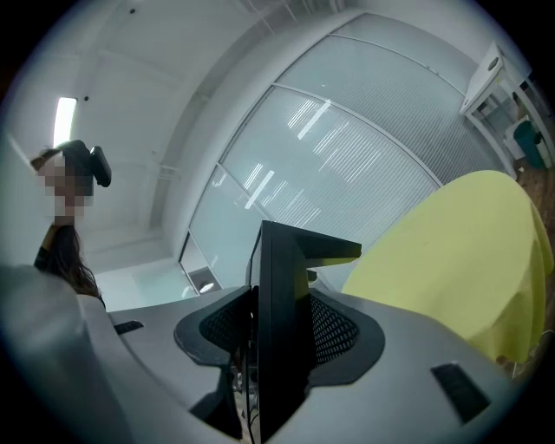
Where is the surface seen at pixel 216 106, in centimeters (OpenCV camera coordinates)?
(-82.8, -154.4, 130.7)

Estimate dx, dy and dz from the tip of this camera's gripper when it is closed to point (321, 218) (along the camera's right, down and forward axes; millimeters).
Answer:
(308, -80, 790)

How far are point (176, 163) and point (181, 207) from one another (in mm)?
776

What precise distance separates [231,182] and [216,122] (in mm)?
889

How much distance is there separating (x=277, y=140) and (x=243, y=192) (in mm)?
550

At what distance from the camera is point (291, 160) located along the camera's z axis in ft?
3.157

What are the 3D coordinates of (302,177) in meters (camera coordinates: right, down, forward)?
(0.176, -0.332, 0.936)

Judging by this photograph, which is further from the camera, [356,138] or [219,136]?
[219,136]

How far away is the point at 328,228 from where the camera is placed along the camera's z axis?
87.9cm

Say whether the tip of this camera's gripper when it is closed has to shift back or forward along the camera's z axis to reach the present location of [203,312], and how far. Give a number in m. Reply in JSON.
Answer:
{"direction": "back", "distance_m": 0.048}

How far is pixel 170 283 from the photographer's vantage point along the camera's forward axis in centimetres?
166.3

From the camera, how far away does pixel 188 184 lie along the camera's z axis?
62.41 inches

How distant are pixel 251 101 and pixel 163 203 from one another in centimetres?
230.3

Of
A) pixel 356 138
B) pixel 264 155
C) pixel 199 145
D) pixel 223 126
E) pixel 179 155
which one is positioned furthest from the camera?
pixel 179 155

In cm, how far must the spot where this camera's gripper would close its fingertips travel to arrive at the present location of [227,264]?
140.1

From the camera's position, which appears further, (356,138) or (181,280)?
(181,280)

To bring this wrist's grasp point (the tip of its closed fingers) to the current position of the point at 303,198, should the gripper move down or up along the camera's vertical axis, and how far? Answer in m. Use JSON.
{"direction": "up", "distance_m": 0.228}

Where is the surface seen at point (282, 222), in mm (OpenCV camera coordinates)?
(29, 4, 1026)

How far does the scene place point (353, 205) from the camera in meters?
0.800

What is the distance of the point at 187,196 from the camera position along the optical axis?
1.607 m

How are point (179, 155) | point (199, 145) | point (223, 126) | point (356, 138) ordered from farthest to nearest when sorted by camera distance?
point (179, 155)
point (199, 145)
point (223, 126)
point (356, 138)

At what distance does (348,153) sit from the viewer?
78.4cm

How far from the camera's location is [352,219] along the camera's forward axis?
0.807 meters

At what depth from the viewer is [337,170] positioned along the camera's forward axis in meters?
0.827

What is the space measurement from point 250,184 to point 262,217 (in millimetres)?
325

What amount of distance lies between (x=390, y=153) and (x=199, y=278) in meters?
2.624
